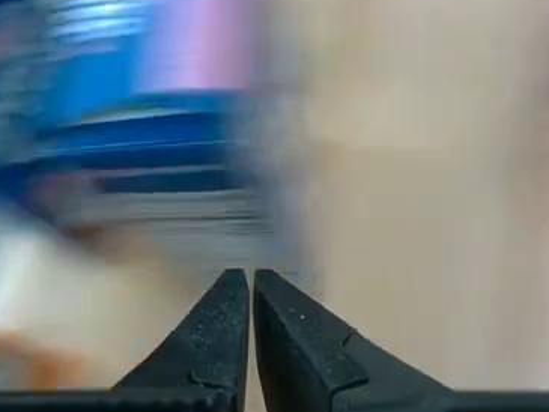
Does the gap between the lens and the surface at [12, 128] exceed 20 cm?
no
What's the 3D distance the surface at [442, 118] to the surface at [188, 358]?
about 18 cm
How far does the camera sit from the surface at [321, 209]?
about 20 cm
Depth of the surface at [442, 118] minus depth of the surface at [188, 358]?
about 15 cm
Depth estimate for the surface at [27, 292], please.
about 22 cm
how far is the surface at [522, 169] from the surface at [325, 78] in real life
about 10 cm
What's the camera's distance to the surface at [522, 169]?
about 24 cm
Does the gap between the lens and the surface at [325, 78] exceed 30 cm?
no
